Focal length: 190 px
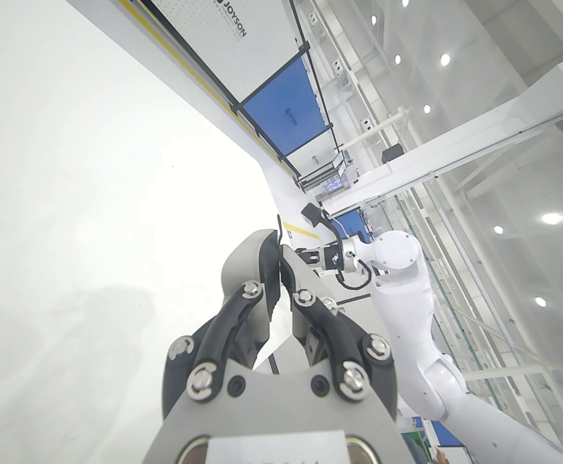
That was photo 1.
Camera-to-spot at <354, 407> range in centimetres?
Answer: It's roughly 5.3 cm from the lens.
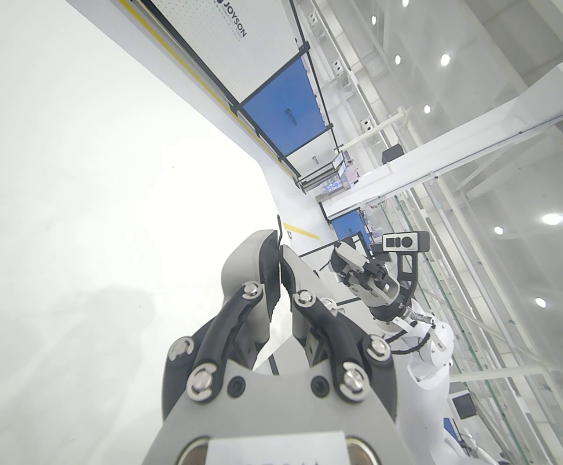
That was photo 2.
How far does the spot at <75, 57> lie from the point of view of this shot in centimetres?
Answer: The depth is 23.7 cm.
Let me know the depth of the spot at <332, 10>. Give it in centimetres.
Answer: About 373.8 cm.
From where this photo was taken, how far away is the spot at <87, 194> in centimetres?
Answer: The camera is 20.0 cm from the spot at <87, 194>.
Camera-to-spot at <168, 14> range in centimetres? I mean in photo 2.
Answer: Approximately 133.4 cm.
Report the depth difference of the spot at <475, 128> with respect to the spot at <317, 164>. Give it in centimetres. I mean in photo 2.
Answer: -110.9 cm, approximately.
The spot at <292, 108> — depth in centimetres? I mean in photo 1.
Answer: 219.3 cm.
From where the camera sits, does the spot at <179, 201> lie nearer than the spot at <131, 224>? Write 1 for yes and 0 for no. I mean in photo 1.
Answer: 0
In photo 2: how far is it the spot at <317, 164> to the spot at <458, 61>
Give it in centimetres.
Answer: Roughly 213.4 cm.
